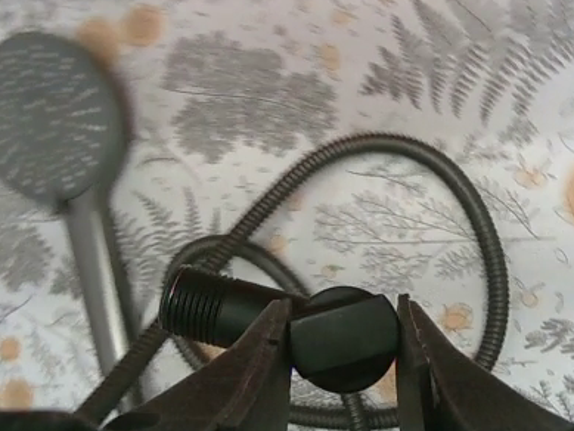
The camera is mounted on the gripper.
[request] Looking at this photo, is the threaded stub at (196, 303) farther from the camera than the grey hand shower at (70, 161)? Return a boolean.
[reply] False
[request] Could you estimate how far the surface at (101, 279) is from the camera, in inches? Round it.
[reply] 17
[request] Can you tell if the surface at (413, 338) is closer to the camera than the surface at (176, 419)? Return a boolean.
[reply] False
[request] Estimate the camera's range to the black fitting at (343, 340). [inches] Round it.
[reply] 5
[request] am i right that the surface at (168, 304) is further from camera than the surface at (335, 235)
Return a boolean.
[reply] False
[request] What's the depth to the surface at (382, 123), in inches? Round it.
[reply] 15
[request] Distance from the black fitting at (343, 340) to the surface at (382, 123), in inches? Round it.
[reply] 11
